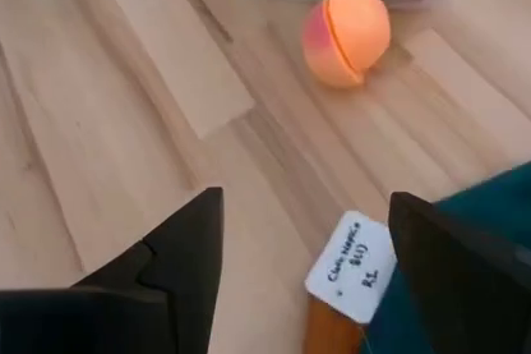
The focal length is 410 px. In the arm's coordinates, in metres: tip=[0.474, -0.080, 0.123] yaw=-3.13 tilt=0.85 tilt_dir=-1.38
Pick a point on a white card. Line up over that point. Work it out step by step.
White card: pixel (350, 275)
Where the gripper would land: (327, 275)
Offset right in the image ≈ 0.012 m
Offset up in the image ≈ 0.000 m
Image right, in the arm's axes = (cos(yaw), sin(yaw)) = (cos(-3.13), sin(-3.13)) = (-1.000, -0.012)
Image up, in the arm's axes = (-sin(yaw), cos(yaw)) = (0.012, -1.000)
Move = offset right × image right + offset up × image up = 0.012 × (-1.000, -0.012) + 0.000 × (0.012, -1.000) = (-0.012, 0.000) m
Goal = tip + move = (0.474, -0.080) + (-0.012, 0.000) = (0.462, -0.080) m
Distance to move = √((-0.012)² + 0.000²) = 0.012 m
Already lined up (within 0.02 m)? 0.012 < 0.02, so yes
